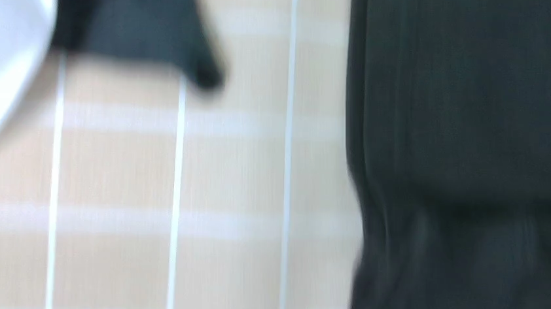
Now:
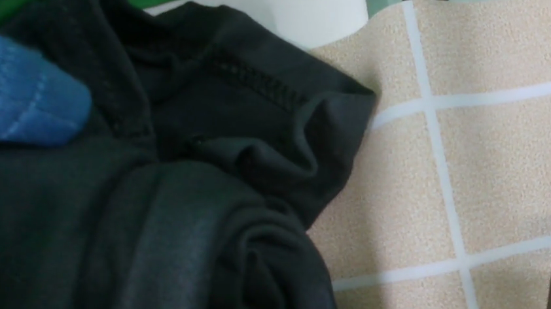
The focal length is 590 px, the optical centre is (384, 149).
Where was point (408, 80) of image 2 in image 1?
out of view
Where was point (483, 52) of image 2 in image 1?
out of view
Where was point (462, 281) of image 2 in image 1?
out of view
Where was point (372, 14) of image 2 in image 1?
out of view
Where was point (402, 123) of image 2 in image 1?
out of view
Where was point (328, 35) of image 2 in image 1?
out of view
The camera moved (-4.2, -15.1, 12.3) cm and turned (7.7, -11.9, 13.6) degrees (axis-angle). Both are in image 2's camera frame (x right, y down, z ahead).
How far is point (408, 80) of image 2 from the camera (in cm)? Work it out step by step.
In image 1: out of view, so can't triangulate
Depth by eye ≈ 15.8 cm
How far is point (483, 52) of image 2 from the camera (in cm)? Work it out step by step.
In image 1: out of view, so can't triangulate
Depth by eye ≈ 16.6 cm
